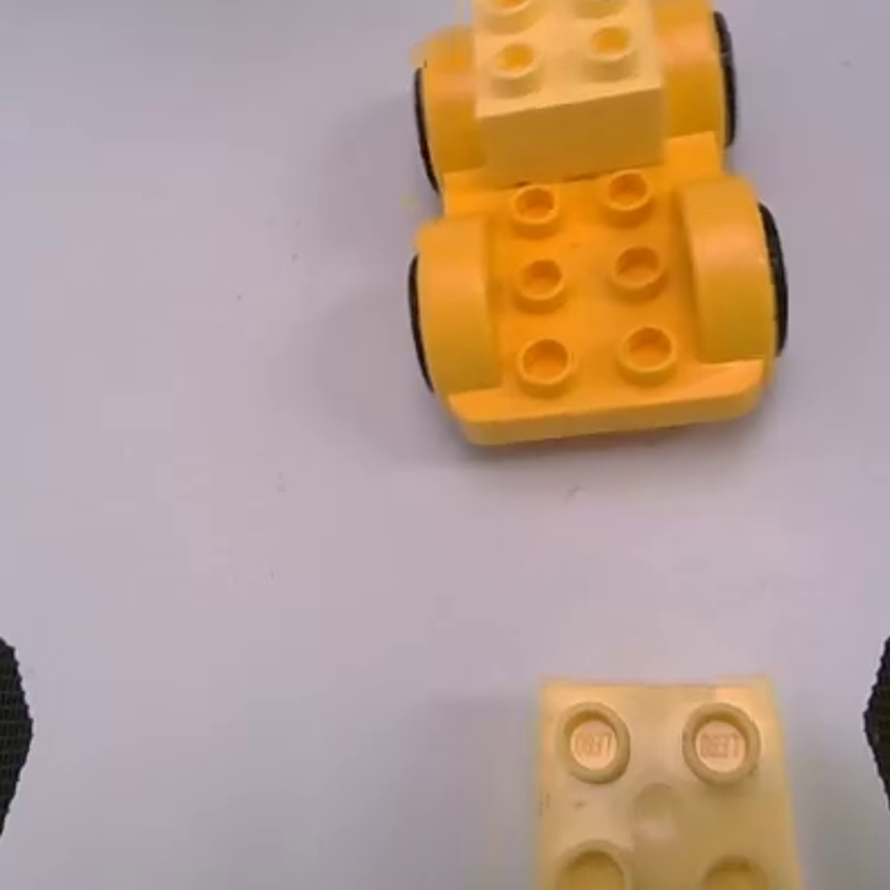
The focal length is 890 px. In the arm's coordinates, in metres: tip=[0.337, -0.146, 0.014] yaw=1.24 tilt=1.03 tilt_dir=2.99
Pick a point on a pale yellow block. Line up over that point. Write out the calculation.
Pale yellow block: pixel (565, 39)
Going straight down, the gripper lands at: (521, 733)
Offset right in the image ~ 0.019 m
Offset up in the image ~ 0.111 m
Image right, in the arm's axes = (cos(yaw), sin(yaw)) = (cos(1.24), sin(1.24)) = (0.325, 0.946)
Image up, in the arm's axes = (-sin(yaw), cos(yaw)) = (-0.946, 0.325)
Move = offset right * image right + offset up * image up = 0.019 * (0.325, 0.946) + 0.111 * (-0.946, 0.325) = (-0.099, 0.054) m
Goal = tip + move = (0.337, -0.146) + (-0.099, 0.054) = (0.238, -0.092) m
Distance to move = sqrt((-0.099)**2 + 0.054**2) = 0.113 m
Lined up before moving (within 0.02 m)? 0.113 >= 0.02, so no
